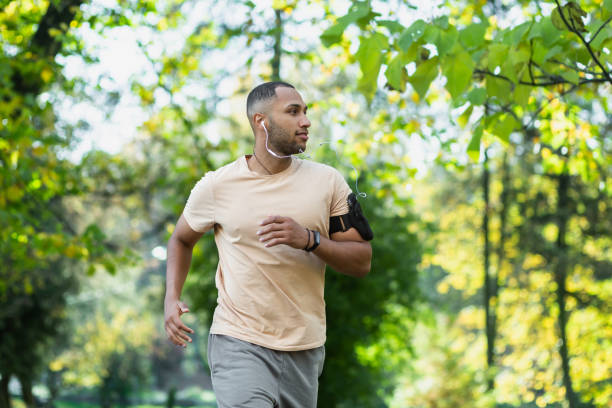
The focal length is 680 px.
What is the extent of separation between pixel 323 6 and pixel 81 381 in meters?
29.5

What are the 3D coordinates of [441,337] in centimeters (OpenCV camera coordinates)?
(276, 272, 1385)

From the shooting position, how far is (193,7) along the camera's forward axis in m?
11.3

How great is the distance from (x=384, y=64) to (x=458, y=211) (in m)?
15.4

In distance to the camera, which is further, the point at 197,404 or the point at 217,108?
the point at 197,404

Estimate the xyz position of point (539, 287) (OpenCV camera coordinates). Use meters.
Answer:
(6.26, 2.24, 18.23)

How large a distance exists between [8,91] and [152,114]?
4723 mm

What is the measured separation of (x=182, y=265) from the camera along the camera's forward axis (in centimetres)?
383

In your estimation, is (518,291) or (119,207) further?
(518,291)

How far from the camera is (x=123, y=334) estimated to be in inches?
1366

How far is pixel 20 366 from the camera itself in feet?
62.3

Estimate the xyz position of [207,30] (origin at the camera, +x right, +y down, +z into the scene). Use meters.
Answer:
(-1.63, -2.87, 11.25)

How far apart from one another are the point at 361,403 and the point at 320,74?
22.4 ft

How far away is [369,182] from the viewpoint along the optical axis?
1137 centimetres

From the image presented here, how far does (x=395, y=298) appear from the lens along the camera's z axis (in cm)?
1455

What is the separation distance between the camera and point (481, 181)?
714 inches

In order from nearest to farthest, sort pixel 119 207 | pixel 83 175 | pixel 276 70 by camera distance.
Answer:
pixel 276 70
pixel 83 175
pixel 119 207

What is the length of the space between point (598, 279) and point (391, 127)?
11288 mm

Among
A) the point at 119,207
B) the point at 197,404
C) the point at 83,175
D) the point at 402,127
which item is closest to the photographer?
the point at 402,127

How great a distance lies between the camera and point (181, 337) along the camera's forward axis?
341 centimetres

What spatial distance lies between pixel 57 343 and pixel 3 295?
11.7 m

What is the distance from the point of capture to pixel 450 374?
12.5 meters

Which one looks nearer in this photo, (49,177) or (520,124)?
(520,124)
